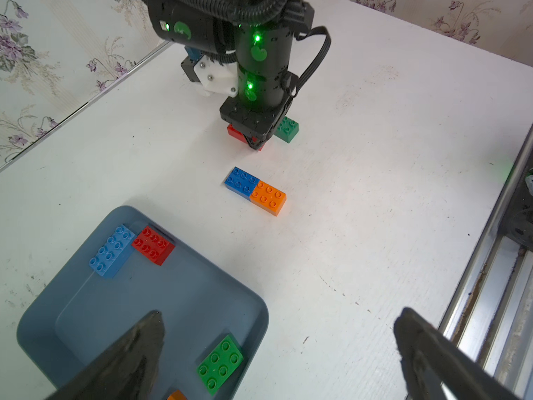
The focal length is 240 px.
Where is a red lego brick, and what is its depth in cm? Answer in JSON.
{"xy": [154, 246], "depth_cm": 33.8}
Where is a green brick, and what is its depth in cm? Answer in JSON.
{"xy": [223, 360], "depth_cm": 27.1}
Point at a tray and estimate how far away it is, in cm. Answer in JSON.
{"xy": [86, 309], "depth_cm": 32.5}
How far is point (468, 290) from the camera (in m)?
0.303
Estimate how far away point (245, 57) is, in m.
0.222
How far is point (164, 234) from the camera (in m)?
0.362
